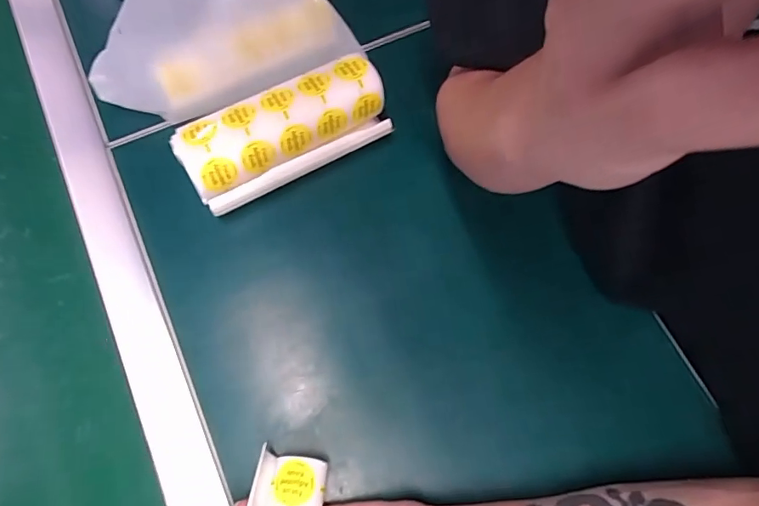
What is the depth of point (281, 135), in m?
0.357
